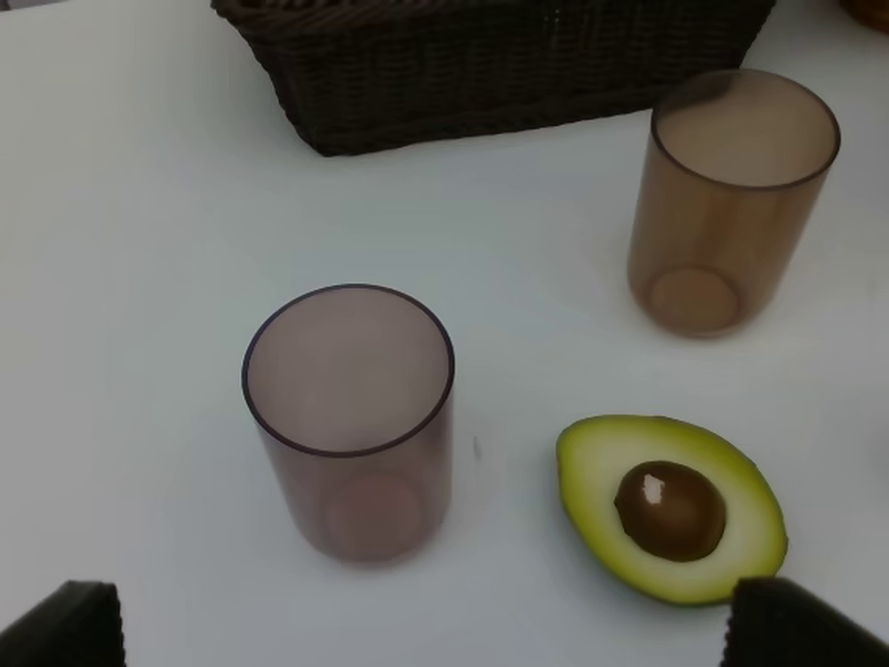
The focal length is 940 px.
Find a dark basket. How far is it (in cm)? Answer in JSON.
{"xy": [371, 74], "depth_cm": 46.9}
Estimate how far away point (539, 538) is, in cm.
38.6
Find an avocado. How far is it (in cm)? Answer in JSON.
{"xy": [679, 515], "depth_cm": 33.8}
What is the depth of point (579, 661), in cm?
35.6
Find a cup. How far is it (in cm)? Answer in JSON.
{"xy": [347, 370], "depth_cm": 37.3}
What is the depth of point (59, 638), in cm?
9.5
